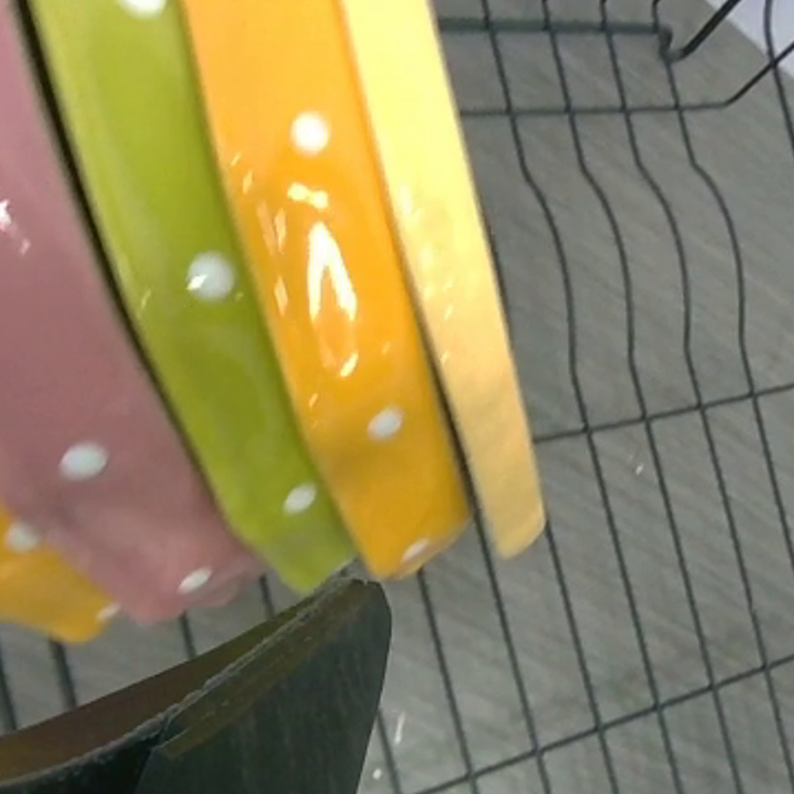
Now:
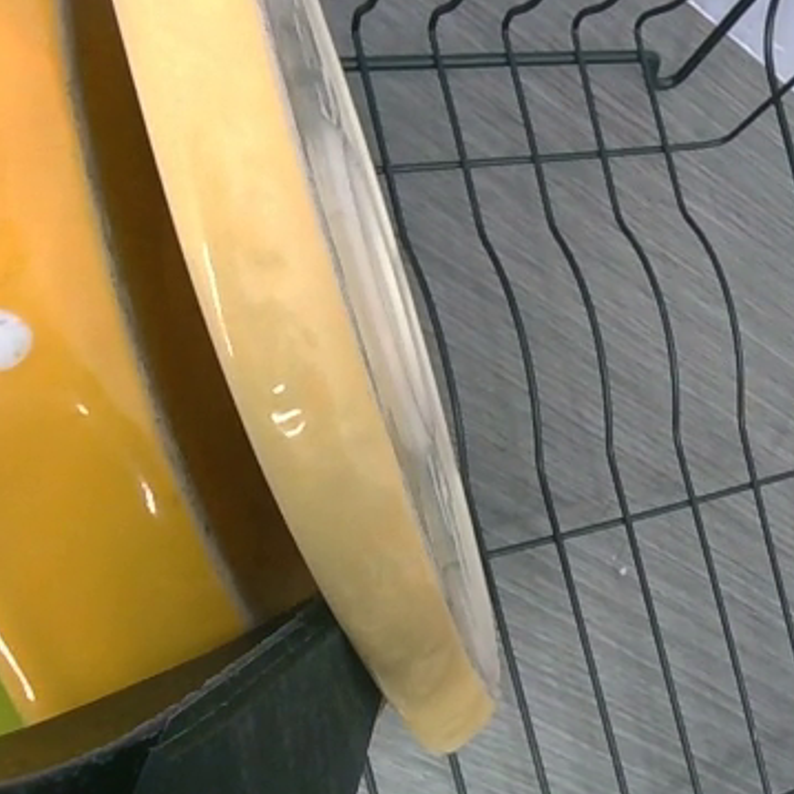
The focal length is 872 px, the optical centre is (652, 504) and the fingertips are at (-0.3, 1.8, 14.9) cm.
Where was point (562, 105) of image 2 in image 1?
[589, 71]
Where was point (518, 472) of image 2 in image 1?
[553, 381]
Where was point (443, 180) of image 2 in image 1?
[490, 129]
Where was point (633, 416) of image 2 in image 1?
[647, 339]
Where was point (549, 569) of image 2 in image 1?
[581, 465]
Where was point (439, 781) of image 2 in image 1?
[481, 638]
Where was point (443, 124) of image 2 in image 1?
[492, 82]
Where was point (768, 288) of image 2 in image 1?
[762, 236]
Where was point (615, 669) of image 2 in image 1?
[633, 553]
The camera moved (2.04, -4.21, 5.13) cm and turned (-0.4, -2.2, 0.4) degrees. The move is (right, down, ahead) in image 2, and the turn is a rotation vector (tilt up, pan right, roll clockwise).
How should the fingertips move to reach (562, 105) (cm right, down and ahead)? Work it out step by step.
Same point in image 1: (589, 71)
Lens distortion: small
Corrected for the turn = (589, 71) rotated by (0.4, 2.2, -0.4) degrees = (619, 65)
Disparity in x = 619 - 562 = 57 px
Pixels from centre = 619 - 652 = -33 px
Depth = (focal length * move right - pixels from centre * move ahead) / disparity = (872 * 2.04 - (-33) * 5.13) / 57 = (1778.88 - (-169.29)) / 57 = 1948.17 / 57 = 34.2 cm
Right of the camera ≈ -3.5 cm
Down from the camera ≈ -15.8 cm
From the fingertips = (right, down, depth) - fingertips = (-3.5, -15.8, 34.2) - (-0.3, 1.8, 14.9) = (-3.2, -17.6, 19.3) cm
Between the fingers? no
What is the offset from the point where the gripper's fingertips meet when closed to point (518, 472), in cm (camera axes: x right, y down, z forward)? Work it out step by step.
Same point in image 1: (553, 381)
Lens distortion: small
Corrected for the turn = (553, 381) rotated by (0.4, 2.2, -0.4) degrees = (586, 376)
Disparity in y = 376 - 472 = -96 px
Pixels from centre = 376 - 504 = -128 px
Depth = (focal length * move down - pixels from centre * move ahead) / disparity = (872 * (-4.21) - (-128) * 5.13) / (-96) = (-3671.12 - (-656.64)) / (-96) = -3014.48 / (-96) = 31.4 cm
Right of the camera = (x - centre x) * depth / focal length = (518 - 652) * 31.4 / 872 = -4.8 cm
Down from the camera = (y - centre y) * depth / focal length = (472 - 504) * 31.4 / 872 = -1.2 cm
From the fingertips = (right, down, depth) - fingertips = (-4.8, -1.2, 31.4) - (-0.3, 1.8, 14.9) = (-4.5, -3.0, 16.5) cm
Between the fingers? no
